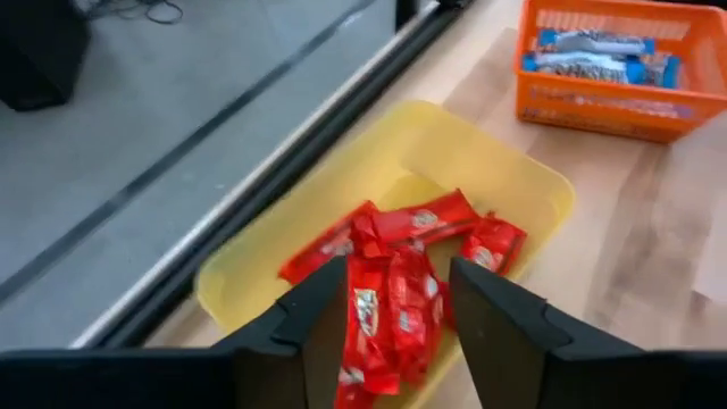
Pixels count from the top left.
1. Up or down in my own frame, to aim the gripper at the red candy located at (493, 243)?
down
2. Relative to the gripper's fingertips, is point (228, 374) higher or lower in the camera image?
lower
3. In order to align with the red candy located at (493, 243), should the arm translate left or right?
right
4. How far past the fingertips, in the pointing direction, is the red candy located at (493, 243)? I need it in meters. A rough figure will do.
0.12 meters
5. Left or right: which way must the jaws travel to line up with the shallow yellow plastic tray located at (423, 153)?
right
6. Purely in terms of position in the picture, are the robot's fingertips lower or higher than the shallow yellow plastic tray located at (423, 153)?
lower
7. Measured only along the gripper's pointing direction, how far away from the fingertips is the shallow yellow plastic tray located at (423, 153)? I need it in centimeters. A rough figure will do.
18 centimeters
